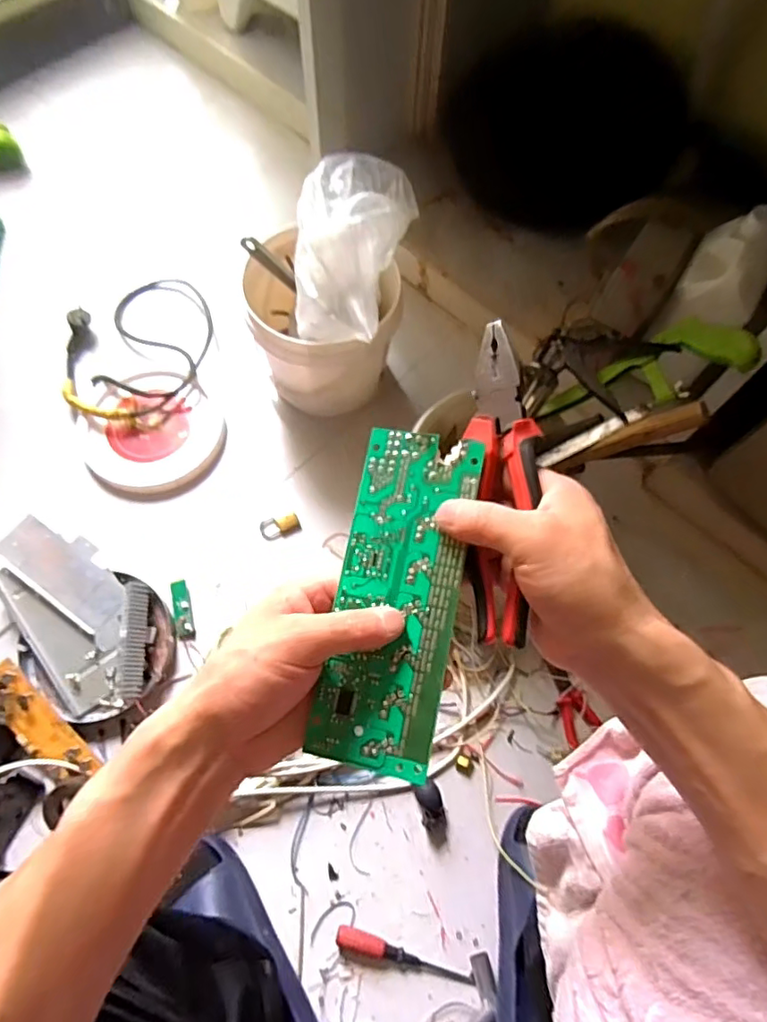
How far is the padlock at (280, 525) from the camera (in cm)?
87.7
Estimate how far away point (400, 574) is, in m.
0.322
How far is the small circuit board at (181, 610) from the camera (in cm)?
81.9
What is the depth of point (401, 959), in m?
0.662
